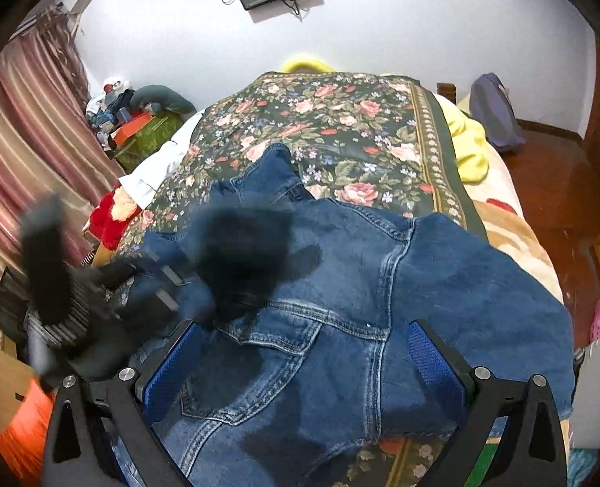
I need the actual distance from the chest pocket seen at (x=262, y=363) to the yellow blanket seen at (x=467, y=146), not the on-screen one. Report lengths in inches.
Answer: around 17.4 in
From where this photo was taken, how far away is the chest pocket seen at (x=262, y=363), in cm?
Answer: around 20.6 cm
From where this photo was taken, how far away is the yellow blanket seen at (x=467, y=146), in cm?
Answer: around 31.9 cm
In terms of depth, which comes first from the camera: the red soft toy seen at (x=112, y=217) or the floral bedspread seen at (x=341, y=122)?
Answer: the floral bedspread
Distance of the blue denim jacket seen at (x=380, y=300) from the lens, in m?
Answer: around 0.201 m
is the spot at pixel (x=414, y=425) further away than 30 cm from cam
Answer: nope
